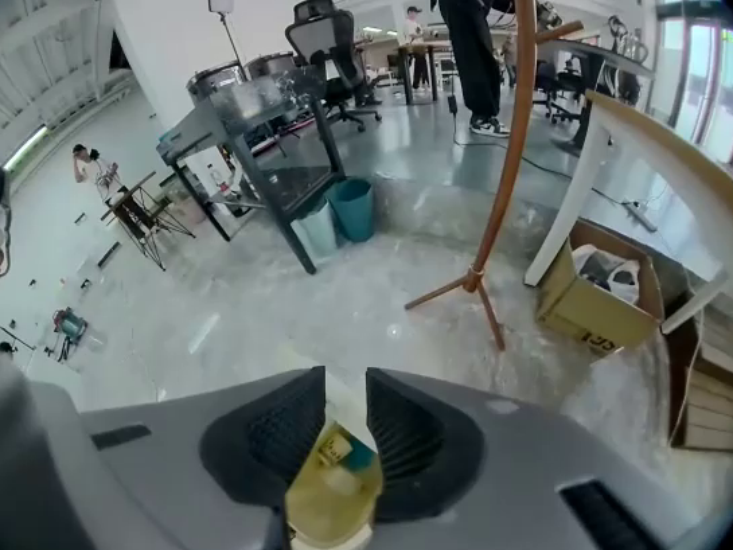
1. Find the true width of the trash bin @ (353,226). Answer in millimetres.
188 mm
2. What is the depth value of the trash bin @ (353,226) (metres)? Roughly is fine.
1.02 m
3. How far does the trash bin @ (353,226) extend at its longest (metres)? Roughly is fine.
0.34 m
